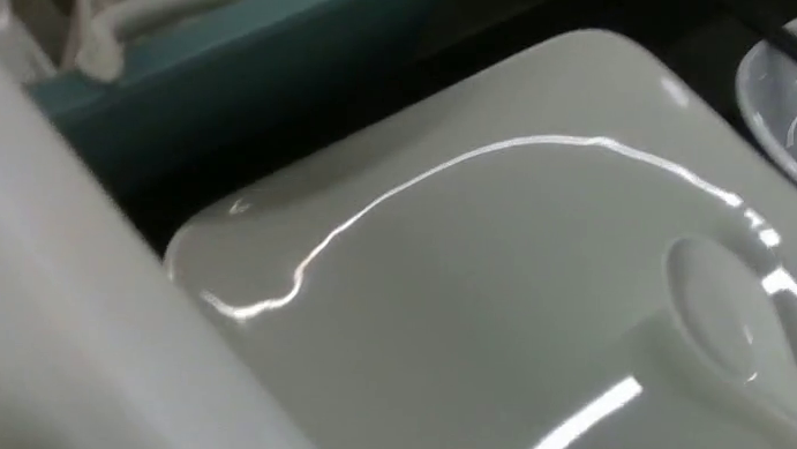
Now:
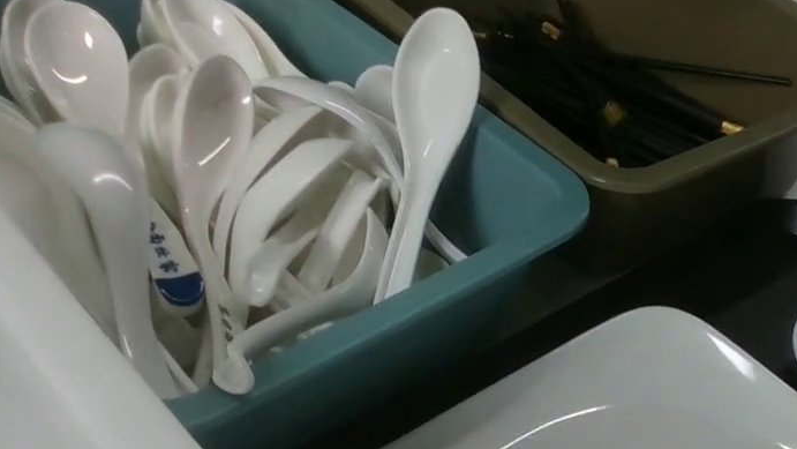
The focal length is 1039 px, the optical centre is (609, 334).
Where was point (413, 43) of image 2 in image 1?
out of view
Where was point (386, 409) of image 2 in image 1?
[288, 124]
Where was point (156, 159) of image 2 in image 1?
out of view
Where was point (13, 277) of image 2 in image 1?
out of view
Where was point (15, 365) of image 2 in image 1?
out of view
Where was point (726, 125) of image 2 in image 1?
out of view
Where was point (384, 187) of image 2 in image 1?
out of view
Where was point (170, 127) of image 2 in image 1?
out of view
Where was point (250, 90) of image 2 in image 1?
out of view
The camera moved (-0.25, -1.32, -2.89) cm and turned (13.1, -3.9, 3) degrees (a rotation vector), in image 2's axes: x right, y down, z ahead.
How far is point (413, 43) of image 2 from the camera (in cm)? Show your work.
In image 1: out of view, so can't triangulate
Estimated depth ≈ 47.6 cm
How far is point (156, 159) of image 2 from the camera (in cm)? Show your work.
In image 1: out of view, so can't triangulate
Estimated depth ≈ 43.5 cm
